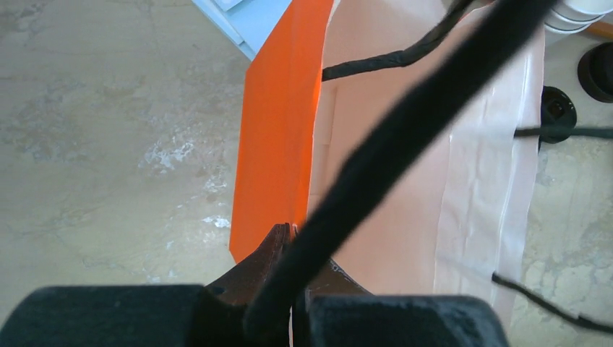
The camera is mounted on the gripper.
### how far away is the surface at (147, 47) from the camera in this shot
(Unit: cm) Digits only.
44.2

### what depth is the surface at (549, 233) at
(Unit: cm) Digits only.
43.9

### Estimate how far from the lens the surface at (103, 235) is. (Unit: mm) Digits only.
409

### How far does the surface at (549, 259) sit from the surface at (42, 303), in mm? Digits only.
553

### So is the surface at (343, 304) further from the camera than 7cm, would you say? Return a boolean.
False

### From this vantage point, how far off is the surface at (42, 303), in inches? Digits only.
1.3

